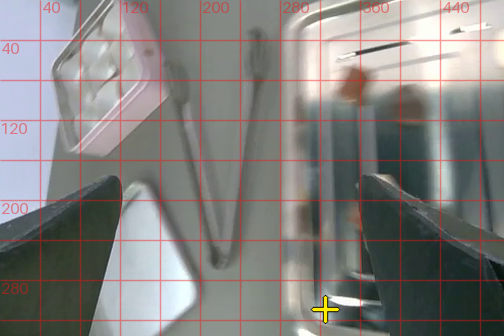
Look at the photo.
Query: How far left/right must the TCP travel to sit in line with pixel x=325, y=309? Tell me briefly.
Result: Lining my fingers up with pixel x=325, y=309 takes a sideways move of 7.7 centimetres right.
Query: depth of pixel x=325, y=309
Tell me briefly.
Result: Pixel x=325, y=309 is at a depth of 37.7 centimetres.
